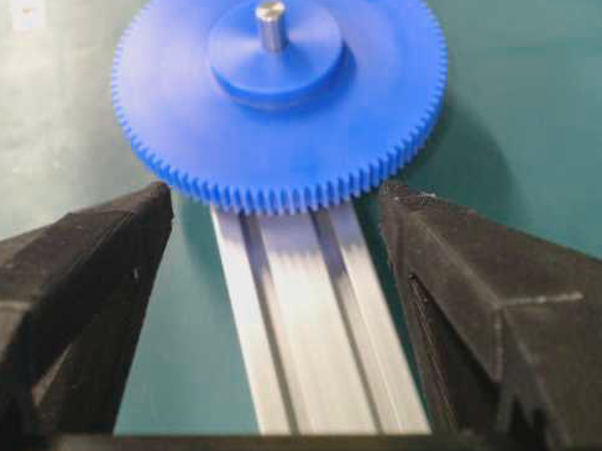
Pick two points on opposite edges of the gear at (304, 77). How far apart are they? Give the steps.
Physical size ≈ 14.6 cm
Opposite edges: (115, 107), (445, 56)
Size in pixels = √((445 - 115)² + (107 - 56)²) = 334 px
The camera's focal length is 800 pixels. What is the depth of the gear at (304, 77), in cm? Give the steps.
Distance from the camera = focal length · physical size / size in pixels = 800 · 14.6 / 334 = 35.0 cm
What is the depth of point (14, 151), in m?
0.409
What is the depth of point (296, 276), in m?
0.338
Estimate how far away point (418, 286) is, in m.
0.145
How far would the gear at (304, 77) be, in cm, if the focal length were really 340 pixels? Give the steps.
Distance from the camera = focal length · physical size / size in pixels = 340 · 14.6 / 334 = 14.9 cm
